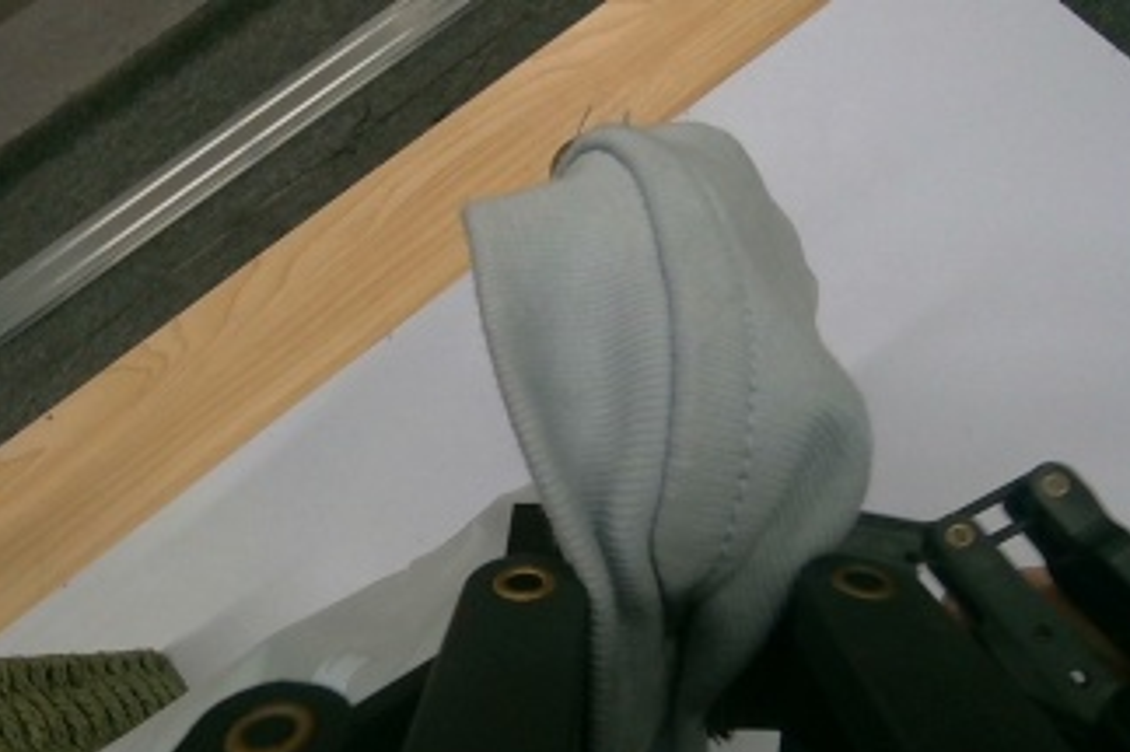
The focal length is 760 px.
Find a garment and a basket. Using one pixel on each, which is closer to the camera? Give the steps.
Garment: pixel (687, 410), depth ~ 7.9 cm
Basket: pixel (1, 722), depth ~ 24.8 cm
Depths: 7.9 < 24.8
Answer: garment
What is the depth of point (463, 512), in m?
0.365
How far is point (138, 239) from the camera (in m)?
1.113
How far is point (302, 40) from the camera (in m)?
1.175
